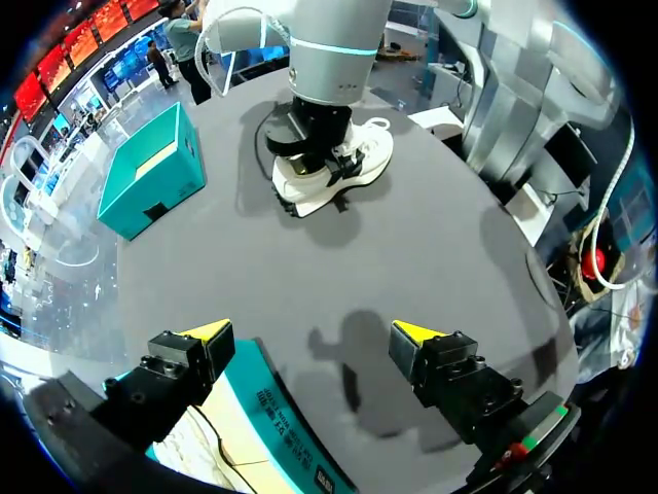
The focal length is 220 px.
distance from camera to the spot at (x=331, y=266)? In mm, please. 375 millimetres or so.
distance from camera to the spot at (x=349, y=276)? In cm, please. Roughly 36.5 centimetres from the viewpoint.
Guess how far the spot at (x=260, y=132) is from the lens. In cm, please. Somewhere near 55.8 centimetres.
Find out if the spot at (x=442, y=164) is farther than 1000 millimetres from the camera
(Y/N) N
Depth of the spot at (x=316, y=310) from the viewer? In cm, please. About 34.7 centimetres from the camera.
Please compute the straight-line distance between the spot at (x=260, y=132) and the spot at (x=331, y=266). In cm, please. approx 45.3 centimetres
